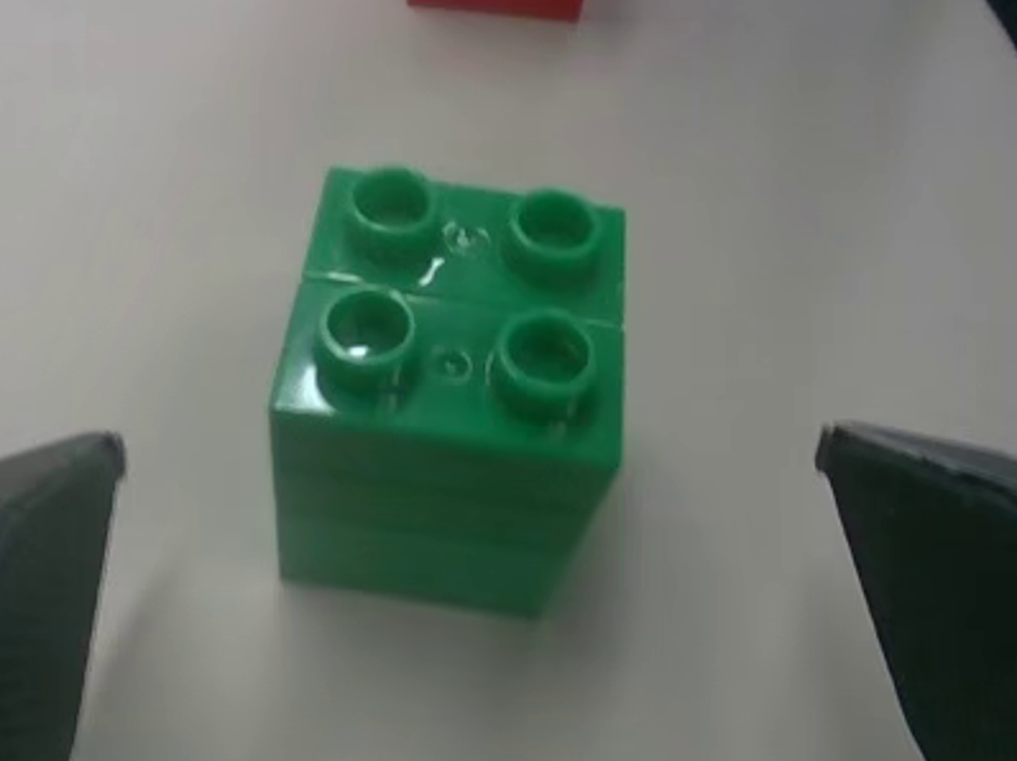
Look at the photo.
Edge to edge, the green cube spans 3.1 centimetres.
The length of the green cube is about 4.4 centimetres.
